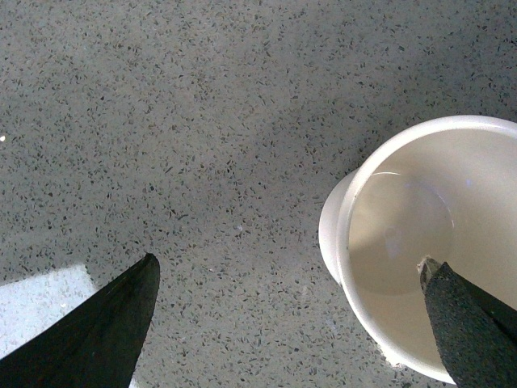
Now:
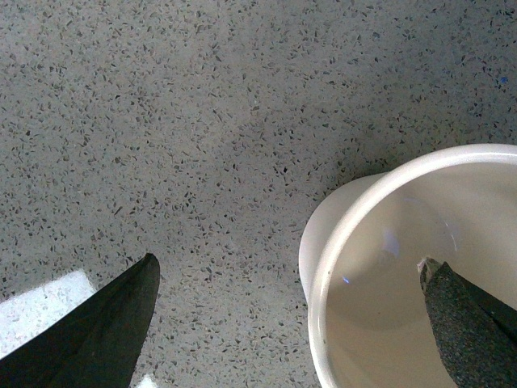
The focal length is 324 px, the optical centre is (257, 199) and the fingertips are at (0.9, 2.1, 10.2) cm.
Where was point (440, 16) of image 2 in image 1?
[456, 38]
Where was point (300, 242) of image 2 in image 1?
[320, 212]
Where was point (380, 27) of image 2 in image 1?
[405, 42]
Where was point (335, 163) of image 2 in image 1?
[357, 149]
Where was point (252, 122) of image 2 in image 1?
[290, 108]
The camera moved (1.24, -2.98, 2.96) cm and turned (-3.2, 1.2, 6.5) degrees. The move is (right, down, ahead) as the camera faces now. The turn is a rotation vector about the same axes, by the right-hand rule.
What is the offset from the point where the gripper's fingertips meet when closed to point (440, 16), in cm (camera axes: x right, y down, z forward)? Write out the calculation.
In image 1: (456, 38)
Lens distortion: small
Without the rotation = (456, 38) rotated by (3.2, -1.2, -6.5) degrees = (432, -5)
Parallax in y = -5 - 16 = -21 px
Pixels from centre = -5 - 199 = -204 px
Depth = (focal length * move down - pixels from centre * move ahead) / parallax = (324 * (-2.98) - (-204) * 2.96) / (-21) = (-965.52 - (-603.84)) / (-21) = -361.68 / (-21) = 17.2 cm
Right of the camera = (x - centre x) * depth / focal length = (440 - 257) * 17.2 / 324 = 9.7 cm
Down from the camera = (y - centre y) * depth / focal length = (16 - 199) * 17.2 / 324 = -9.7 cm
From the fingertips = (right, down, depth) - fingertips = (9.7, -9.7, 17.2) - (0.9, 2.1, 10.2) = (8.8, -11.8, 7.0) cm
Would closing now pinch that exact spot? no
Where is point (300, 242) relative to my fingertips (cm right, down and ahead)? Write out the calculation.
In image 1: (320, 212)
Lens distortion: small
Without the rotation = (320, 212) rotated by (3.2, -1.2, -6.5) degrees = (313, 187)
Parallax in y = 187 - 242 = -55 px
Pixels from centre = 187 - 199 = -12 px
Depth = (focal length * move down - pixels from centre * move ahead) / parallax = (324 * (-2.98) - (-12) * 2.96) / (-55) = (-965.52 - (-35.52)) / (-55) = -930 / (-55) = 16.9 cm
Right of the camera = (x - centre x) * depth / focal length = (300 - 257) * 16.9 / 324 = 2.2 cm
Down from the camera = (y - centre y) * depth / focal length = (242 - 199) * 16.9 / 324 = 2.2 cm
From the fingertips = (right, down, depth) - fingertips = (2.2, 2.2, 16.9) - (0.9, 2.1, 10.2) = (1.3, 0.1, 6.7) cm
Would closing now pinch that exact spot? no
